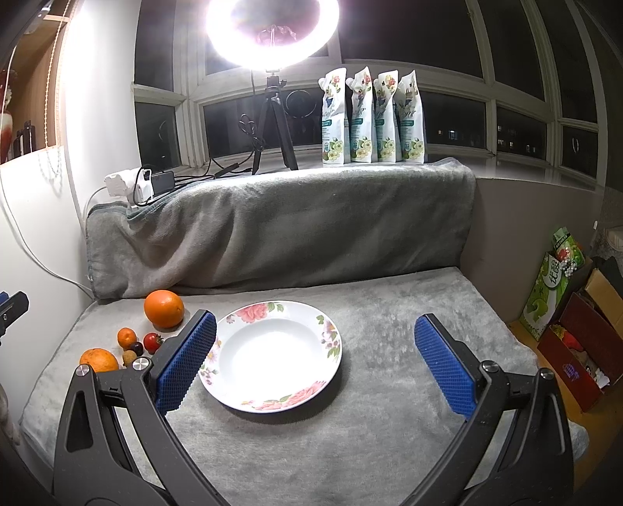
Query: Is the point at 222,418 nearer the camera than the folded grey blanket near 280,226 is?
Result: yes
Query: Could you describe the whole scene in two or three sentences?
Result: A gripper with two blue-padded fingers reaches over a surface covered in soft grey fabric, where a floral plate sits beside some oranges and smaller round fruit-like items. Behind it, a lit ring light on a tripod and a row of white pouches stand in front of dark windows. Boxes and a green packet are off to the right.
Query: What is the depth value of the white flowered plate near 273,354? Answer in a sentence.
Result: The camera is 28.7 cm from the white flowered plate near 273,354.
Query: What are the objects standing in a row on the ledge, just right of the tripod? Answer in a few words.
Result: Four white printed pouches
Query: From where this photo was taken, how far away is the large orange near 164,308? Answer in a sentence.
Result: I'd say 31.9 cm.
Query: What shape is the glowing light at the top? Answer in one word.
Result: Ring
